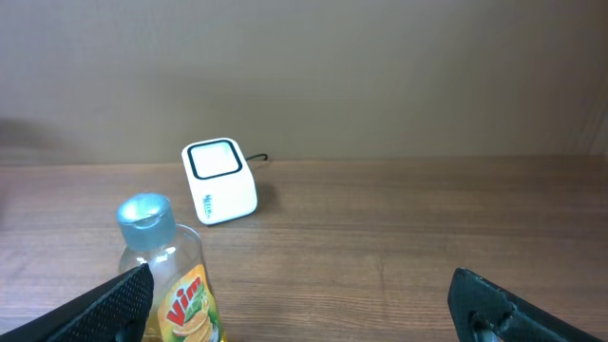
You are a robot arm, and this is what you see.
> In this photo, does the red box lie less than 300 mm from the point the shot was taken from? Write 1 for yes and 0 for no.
I don't see a red box.
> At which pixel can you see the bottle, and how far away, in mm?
<167, 284>, 196 mm
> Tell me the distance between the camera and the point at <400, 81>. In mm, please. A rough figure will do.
~553 mm
